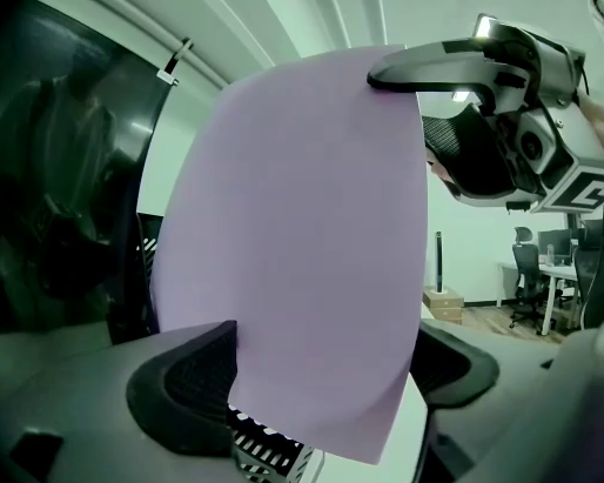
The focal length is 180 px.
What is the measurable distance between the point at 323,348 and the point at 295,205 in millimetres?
83

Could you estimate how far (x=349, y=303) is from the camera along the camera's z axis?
0.086 metres

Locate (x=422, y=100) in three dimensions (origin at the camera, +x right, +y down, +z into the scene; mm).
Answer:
(1712, -2098, 1803)

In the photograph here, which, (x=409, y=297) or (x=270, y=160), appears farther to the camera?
(x=270, y=160)

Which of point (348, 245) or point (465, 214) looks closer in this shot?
point (348, 245)

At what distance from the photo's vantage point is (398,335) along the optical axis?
74 millimetres

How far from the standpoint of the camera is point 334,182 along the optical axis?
0.330ft

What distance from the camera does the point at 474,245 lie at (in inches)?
75.86

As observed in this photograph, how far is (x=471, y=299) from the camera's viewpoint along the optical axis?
6.198ft

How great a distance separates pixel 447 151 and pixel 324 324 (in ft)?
0.506

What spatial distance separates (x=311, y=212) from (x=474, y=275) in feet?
10.333

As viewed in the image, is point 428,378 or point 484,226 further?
point 484,226

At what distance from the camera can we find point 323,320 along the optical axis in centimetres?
8.9

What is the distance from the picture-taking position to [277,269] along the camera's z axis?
0.104m

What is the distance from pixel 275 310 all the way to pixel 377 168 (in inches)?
4.05

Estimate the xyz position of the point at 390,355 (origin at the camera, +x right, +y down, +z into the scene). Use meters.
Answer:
(0.042, 0.058, 0.073)

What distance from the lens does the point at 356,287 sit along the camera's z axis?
8.7 centimetres
